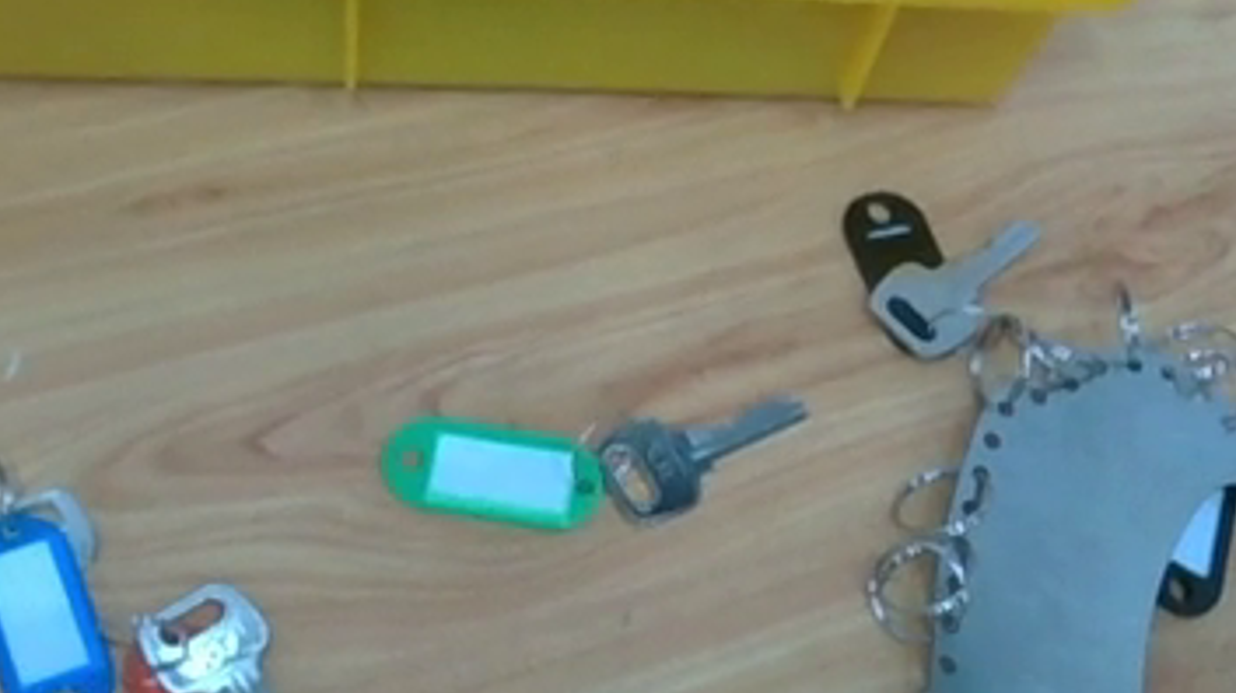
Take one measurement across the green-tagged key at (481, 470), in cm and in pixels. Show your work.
True span ≈ 5.0 cm
Opposite edges: (383, 454), (604, 492)
Span in the image = √((604 − 383)² + (492 − 454)²) = 224 px
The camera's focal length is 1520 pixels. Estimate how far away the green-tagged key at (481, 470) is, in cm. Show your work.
Depth = focal length × true span ÷ span in the image = 1520 × 5.0 ÷ 224 = 33.9 cm
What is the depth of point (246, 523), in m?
0.33
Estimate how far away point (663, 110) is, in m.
0.39
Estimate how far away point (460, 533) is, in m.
0.33
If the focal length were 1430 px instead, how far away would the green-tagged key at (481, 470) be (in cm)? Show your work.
Depth = focal length × true span ÷ span in the image = 1430 × 5.0 ÷ 224 = 31.9 cm
